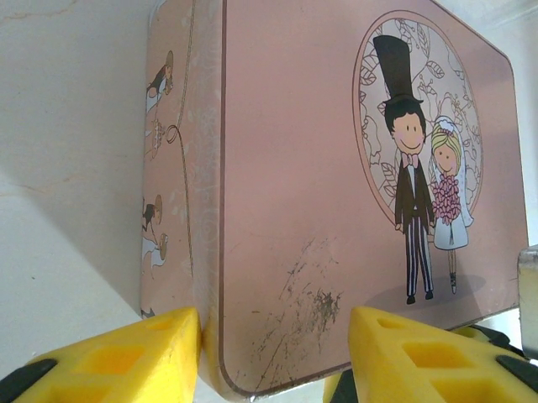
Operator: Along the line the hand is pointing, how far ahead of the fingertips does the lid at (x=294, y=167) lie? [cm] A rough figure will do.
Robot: Along where the gripper points, the separation between its tips and the lid at (x=294, y=167) is 4 centimeters.
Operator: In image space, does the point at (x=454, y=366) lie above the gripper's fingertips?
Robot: No.
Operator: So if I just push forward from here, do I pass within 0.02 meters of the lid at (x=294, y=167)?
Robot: No.
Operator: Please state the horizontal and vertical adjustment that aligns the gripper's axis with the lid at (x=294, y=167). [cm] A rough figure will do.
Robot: To line the gripper up with the lid at (x=294, y=167) in its own frame, it should move 1 centimeter to the right and 3 centimeters up.
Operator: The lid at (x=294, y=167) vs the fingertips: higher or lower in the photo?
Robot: In the photo, the lid at (x=294, y=167) appears higher than the fingertips.
